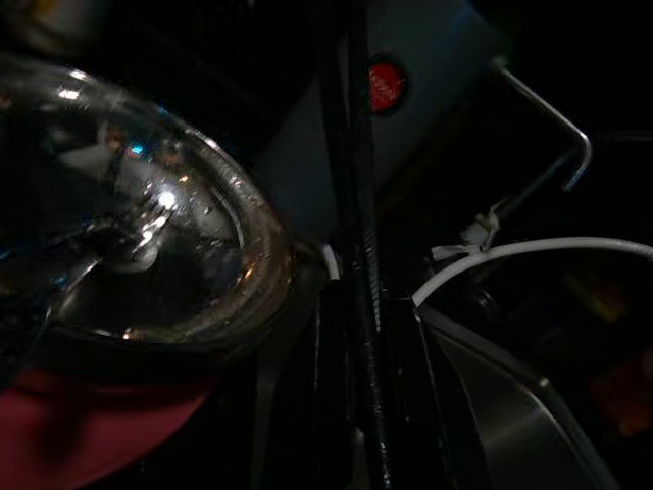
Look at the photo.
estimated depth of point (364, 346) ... 8.1 cm
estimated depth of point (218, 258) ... 20.4 cm
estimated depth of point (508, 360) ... 56.9 cm
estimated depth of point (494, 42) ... 32.9 cm
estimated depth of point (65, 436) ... 14.5 cm
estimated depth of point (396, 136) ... 36.2 cm
